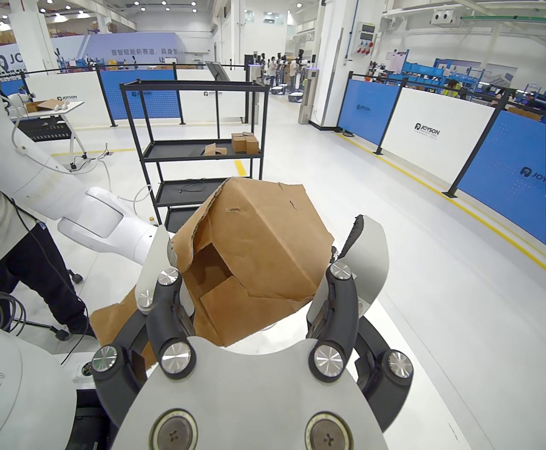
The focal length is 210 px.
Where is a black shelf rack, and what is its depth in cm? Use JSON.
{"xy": [181, 197], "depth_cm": 138.7}
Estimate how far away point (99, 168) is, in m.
2.250
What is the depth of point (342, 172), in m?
2.593
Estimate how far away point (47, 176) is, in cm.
31.3
